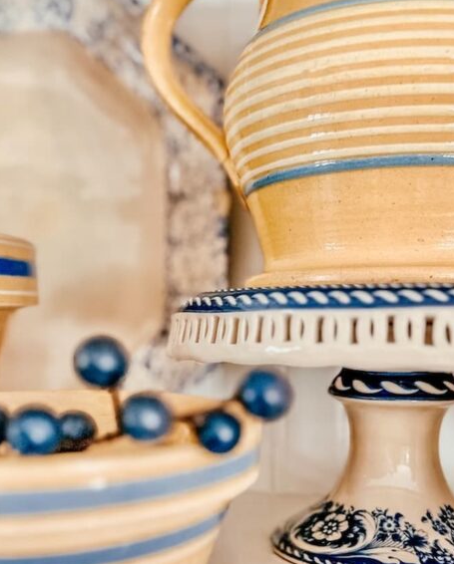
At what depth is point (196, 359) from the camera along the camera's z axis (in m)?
0.34

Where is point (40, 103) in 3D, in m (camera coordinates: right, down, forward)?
(-0.14, -0.13, 0.58)

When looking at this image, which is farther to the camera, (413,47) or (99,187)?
(99,187)

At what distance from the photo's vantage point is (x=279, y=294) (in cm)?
30

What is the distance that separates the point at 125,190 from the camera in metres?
0.56

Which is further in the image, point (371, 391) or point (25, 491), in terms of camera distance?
point (371, 391)

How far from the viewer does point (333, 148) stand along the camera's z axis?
0.33 metres

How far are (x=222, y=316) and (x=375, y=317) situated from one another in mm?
68

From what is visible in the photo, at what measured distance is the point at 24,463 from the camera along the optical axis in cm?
21

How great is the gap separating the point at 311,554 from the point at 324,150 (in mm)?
188

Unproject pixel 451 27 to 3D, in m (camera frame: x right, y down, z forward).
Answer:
(0.09, -0.10, 0.32)

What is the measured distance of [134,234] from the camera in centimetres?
56

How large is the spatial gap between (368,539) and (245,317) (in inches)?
5.2

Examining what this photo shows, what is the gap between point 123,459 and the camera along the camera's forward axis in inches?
8.3

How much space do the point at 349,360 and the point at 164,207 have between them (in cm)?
30

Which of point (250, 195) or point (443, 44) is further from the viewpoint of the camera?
point (250, 195)

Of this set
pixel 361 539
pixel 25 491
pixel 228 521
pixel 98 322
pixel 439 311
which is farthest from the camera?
pixel 98 322

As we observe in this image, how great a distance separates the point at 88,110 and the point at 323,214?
29cm

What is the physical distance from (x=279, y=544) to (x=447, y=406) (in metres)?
0.11

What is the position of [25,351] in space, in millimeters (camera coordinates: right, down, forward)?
(-148, 51, 574)

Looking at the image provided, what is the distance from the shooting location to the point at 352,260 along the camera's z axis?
0.33 meters

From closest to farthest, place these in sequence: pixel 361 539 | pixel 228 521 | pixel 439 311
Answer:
pixel 439 311, pixel 361 539, pixel 228 521

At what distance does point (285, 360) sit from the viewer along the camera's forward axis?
29 cm
